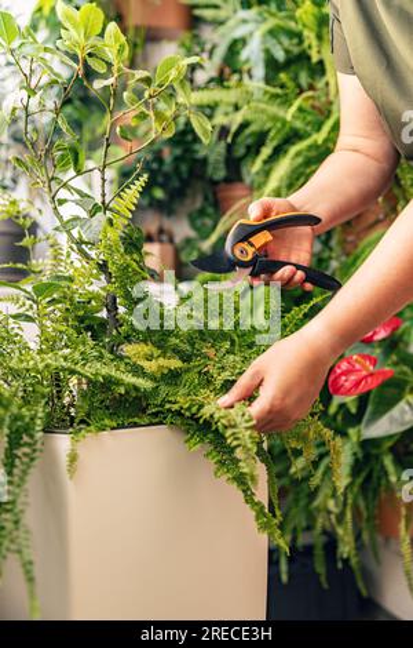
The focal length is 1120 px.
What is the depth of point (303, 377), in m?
1.228
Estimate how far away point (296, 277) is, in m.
1.429
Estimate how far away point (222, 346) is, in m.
1.355
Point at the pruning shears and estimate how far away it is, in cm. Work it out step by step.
Position in the image: (252, 255)
Edge pixels: (192, 262), (339, 281)
Size in the image = √((339 − 192)² + (281 − 262)²) = 148 px
Physical size ≈ 19.0 cm
Distance = focal length × physical size ÷ size in the image = 1120 × 19.0 ÷ 148 = 143.8 cm
